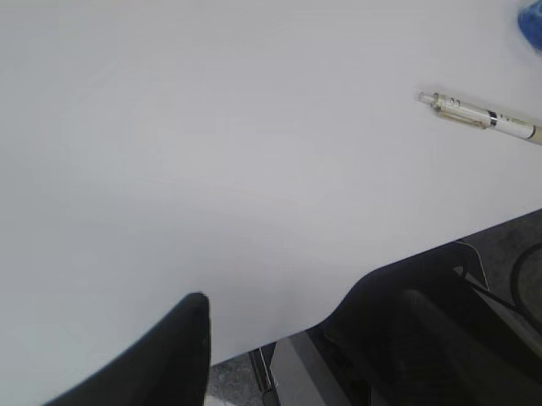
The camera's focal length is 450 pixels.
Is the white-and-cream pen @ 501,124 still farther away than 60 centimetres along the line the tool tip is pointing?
no
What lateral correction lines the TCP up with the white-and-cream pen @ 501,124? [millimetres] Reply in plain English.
The sideways correction needed to align the end effector with the white-and-cream pen @ 501,124 is 156 millimetres right.
